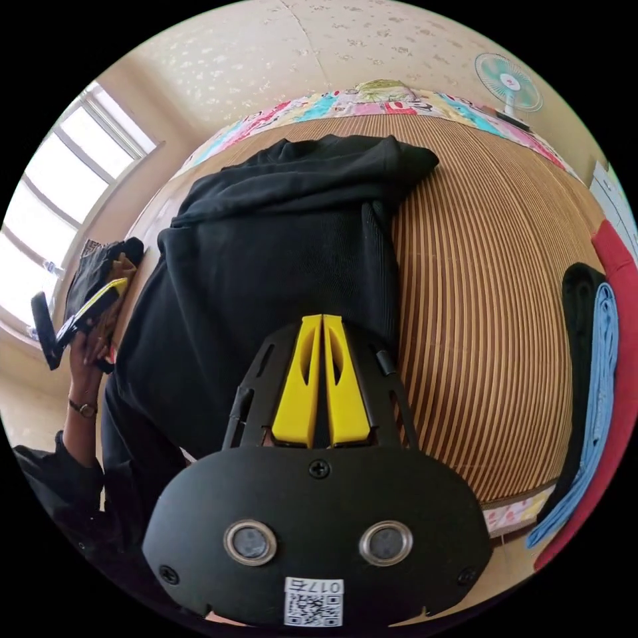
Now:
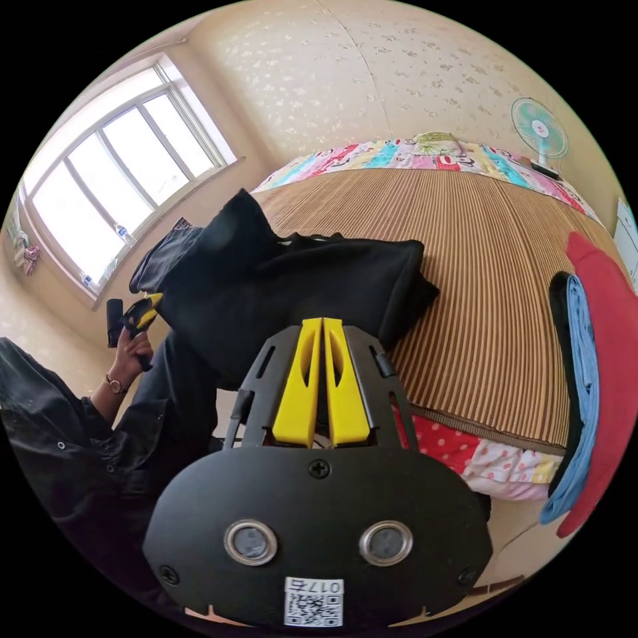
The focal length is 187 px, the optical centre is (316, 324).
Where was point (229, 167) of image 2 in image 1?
[149, 157]
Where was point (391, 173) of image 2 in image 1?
[328, 123]
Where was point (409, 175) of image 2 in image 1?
[351, 122]
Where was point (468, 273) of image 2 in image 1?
[467, 257]
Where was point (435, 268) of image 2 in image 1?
[415, 253]
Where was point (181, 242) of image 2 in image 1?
[87, 272]
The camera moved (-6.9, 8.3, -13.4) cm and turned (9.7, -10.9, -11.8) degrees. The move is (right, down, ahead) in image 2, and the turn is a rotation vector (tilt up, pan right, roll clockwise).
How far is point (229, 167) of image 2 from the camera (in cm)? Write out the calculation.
In image 1: (149, 157)
Lens distortion: too large to triangulate
Depth by eye ≈ 144.8 cm
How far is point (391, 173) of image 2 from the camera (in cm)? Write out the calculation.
In image 1: (328, 123)
Lens distortion: too large to triangulate
Depth by eye ≈ 61.3 cm
